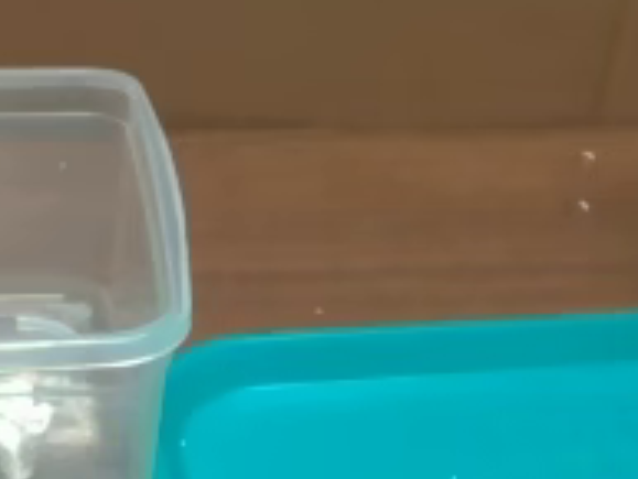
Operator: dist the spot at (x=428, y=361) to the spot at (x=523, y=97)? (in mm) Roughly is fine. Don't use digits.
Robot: Two hundred seventy-five millimetres.
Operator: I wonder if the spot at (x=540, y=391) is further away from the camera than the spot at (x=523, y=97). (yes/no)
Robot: No.
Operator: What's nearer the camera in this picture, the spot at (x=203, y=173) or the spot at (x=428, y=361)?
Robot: The spot at (x=428, y=361).
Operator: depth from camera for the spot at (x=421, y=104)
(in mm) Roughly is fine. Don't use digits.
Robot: Six hundred forty-five millimetres.
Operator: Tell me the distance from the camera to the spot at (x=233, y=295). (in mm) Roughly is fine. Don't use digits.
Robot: Four hundred sixty-nine millimetres.
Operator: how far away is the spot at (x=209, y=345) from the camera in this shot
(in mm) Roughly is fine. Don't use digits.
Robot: Four hundred three millimetres.
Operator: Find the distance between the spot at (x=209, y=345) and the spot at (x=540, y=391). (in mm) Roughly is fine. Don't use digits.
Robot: One hundred twenty-six millimetres.
